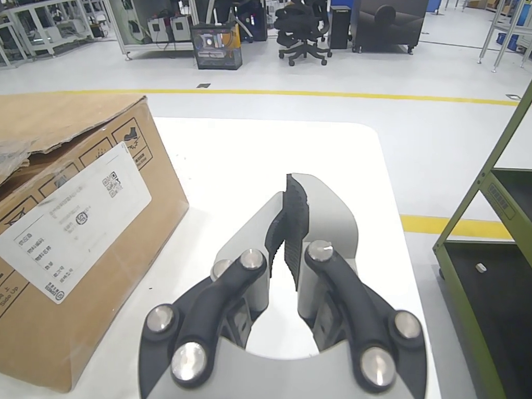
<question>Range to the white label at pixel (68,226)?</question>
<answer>about 19.0 cm</answer>
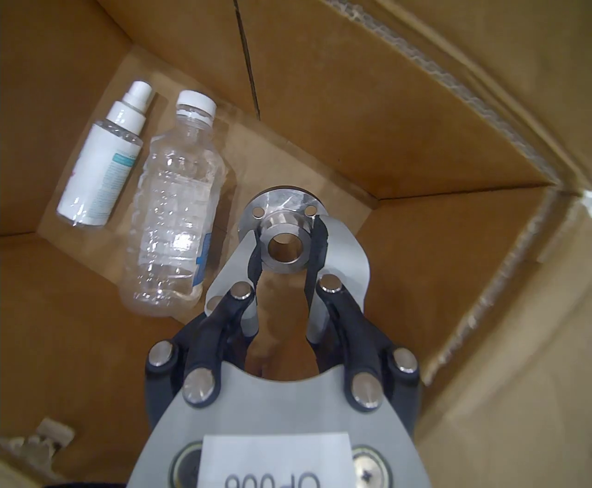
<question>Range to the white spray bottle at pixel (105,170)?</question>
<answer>about 18.3 cm</answer>
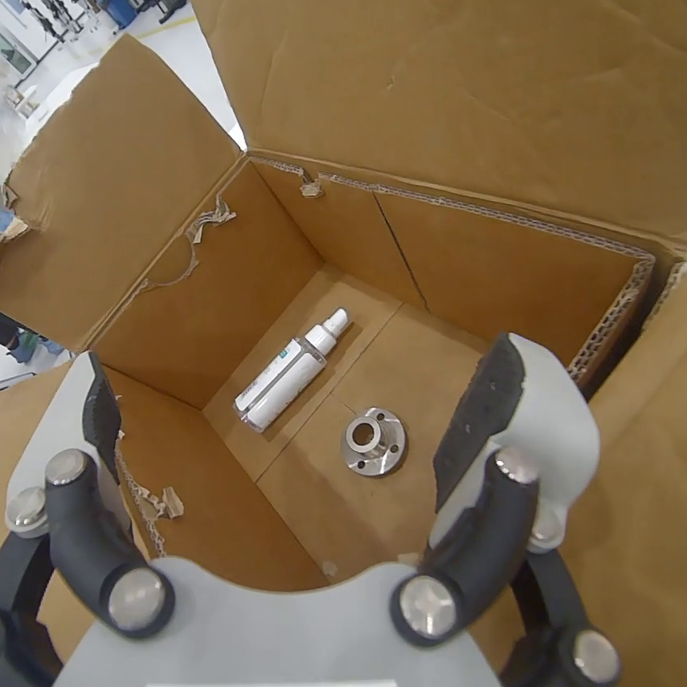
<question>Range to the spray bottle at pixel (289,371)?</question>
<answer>about 34.6 cm</answer>
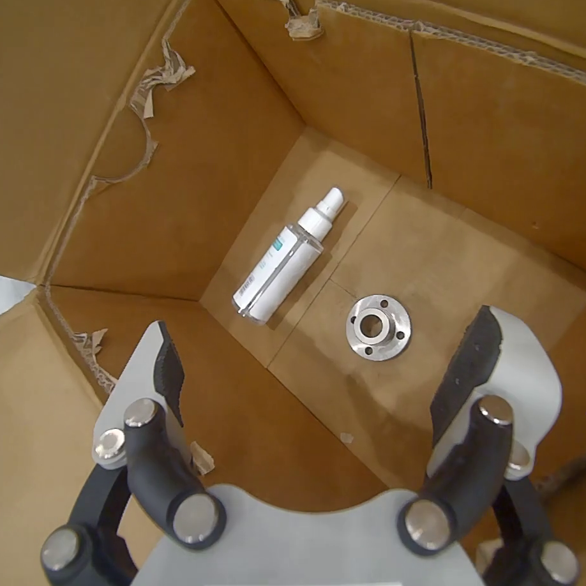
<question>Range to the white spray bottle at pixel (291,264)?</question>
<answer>about 26.1 cm</answer>
